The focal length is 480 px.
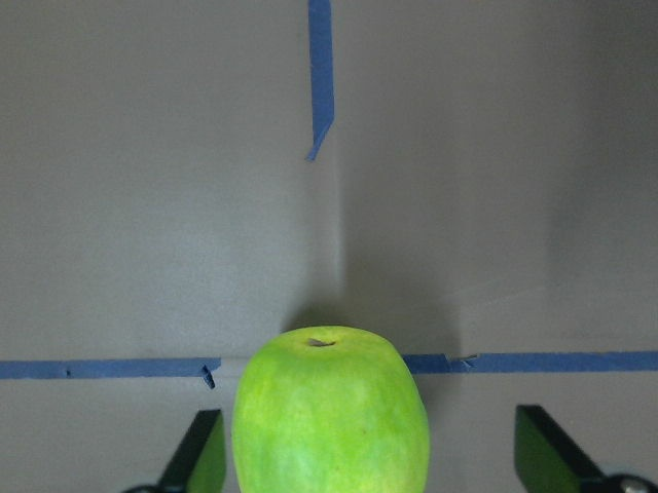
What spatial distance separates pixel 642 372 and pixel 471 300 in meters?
0.087

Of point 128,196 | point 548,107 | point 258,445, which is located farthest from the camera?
point 128,196

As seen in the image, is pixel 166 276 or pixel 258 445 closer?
pixel 258 445

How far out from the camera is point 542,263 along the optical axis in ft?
0.716

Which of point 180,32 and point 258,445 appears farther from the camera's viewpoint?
point 180,32

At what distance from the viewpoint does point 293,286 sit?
228 millimetres

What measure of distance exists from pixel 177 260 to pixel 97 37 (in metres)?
0.108

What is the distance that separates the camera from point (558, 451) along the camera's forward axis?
0.117 m

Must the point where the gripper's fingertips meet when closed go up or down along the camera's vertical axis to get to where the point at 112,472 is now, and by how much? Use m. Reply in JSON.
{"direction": "down", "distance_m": 0.063}

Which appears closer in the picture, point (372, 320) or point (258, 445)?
point (258, 445)

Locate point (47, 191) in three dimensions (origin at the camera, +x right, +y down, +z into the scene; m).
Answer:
(-0.136, -0.027, 0.230)

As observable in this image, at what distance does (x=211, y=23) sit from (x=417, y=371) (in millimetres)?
186

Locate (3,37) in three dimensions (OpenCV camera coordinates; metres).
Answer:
(-0.151, -0.097, 0.219)

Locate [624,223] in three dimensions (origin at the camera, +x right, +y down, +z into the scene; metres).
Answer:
(0.131, -0.010, 0.213)

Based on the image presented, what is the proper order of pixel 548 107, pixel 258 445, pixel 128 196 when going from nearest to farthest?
pixel 258 445 → pixel 548 107 → pixel 128 196

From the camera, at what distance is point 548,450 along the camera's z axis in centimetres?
12.2

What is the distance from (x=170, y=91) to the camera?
8.57 inches

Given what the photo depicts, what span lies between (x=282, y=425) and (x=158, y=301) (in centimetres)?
10.3

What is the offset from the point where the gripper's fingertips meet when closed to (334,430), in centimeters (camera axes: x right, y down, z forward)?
(-1.1, 0.6, 0.4)

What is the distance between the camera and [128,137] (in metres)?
0.223

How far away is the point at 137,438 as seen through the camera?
248 mm

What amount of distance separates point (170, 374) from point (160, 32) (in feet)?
0.534

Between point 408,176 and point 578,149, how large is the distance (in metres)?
0.074

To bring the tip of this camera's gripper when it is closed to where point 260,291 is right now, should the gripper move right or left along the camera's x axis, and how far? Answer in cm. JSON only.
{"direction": "left", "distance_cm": 4.6}

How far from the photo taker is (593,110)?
206 millimetres

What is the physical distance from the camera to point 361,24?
0.679ft

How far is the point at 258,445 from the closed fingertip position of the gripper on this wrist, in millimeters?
41
